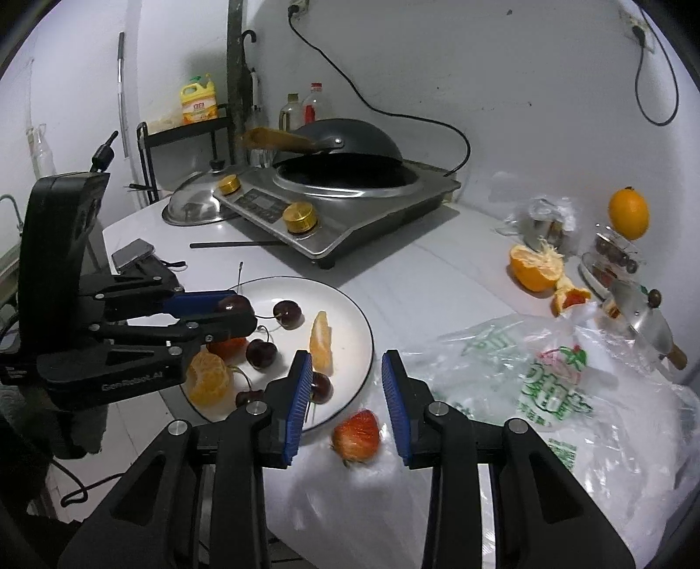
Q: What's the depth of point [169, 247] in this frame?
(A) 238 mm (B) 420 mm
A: (B) 420 mm
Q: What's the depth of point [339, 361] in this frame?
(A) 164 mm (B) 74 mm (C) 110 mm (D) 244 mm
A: (D) 244 mm
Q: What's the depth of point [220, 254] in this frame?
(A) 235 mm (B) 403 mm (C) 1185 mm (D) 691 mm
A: (B) 403 mm
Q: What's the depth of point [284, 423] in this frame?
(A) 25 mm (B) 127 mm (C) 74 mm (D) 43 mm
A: (C) 74 mm
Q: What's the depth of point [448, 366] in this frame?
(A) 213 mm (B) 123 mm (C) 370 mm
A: (A) 213 mm
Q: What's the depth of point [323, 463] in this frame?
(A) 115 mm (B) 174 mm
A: (B) 174 mm
